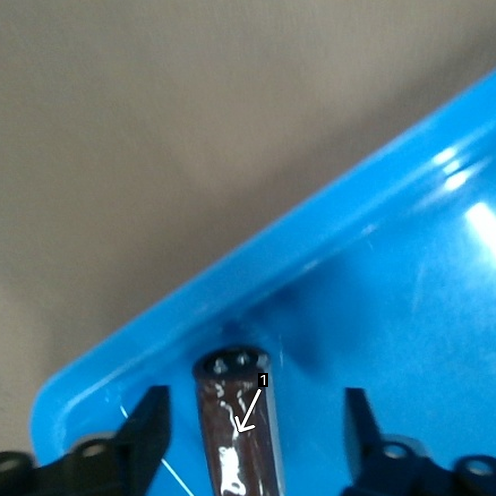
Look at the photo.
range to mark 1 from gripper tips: 2 cm.
